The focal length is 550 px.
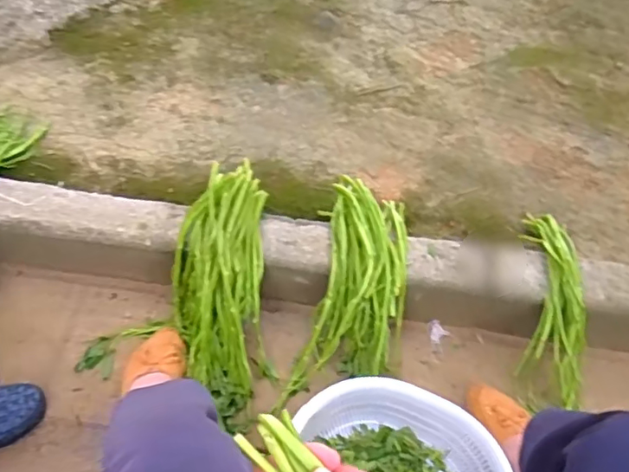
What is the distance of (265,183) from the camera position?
106.7 cm

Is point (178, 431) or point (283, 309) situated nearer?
point (178, 431)

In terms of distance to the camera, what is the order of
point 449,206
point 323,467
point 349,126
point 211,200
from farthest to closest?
point 349,126 → point 449,206 → point 211,200 → point 323,467

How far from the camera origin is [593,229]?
1068 millimetres

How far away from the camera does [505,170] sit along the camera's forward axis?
1.143 meters

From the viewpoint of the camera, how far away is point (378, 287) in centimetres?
86.4

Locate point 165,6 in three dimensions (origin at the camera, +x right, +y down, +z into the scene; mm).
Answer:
(-381, -587, 1430)

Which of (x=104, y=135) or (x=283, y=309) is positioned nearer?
(x=283, y=309)

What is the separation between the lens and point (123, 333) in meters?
0.954

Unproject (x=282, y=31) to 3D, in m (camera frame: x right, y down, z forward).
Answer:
(-0.079, -0.506, 1.383)

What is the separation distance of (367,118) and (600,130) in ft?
1.749

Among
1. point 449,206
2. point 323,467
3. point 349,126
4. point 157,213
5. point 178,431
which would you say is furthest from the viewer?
point 349,126

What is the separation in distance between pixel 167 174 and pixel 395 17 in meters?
0.822

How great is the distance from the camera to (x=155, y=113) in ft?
3.793

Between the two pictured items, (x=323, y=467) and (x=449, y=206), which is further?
(x=449, y=206)

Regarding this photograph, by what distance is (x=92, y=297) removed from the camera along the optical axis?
0.991 meters

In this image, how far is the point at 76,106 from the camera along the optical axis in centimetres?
115.7

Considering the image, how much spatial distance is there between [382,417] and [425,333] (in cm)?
17.7

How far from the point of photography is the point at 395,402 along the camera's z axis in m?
0.846

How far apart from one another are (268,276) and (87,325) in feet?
1.076

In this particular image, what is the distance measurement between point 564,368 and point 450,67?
0.816 m

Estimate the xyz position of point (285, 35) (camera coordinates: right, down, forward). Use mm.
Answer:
(-71, -496, 1378)

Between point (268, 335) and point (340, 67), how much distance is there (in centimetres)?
69.7
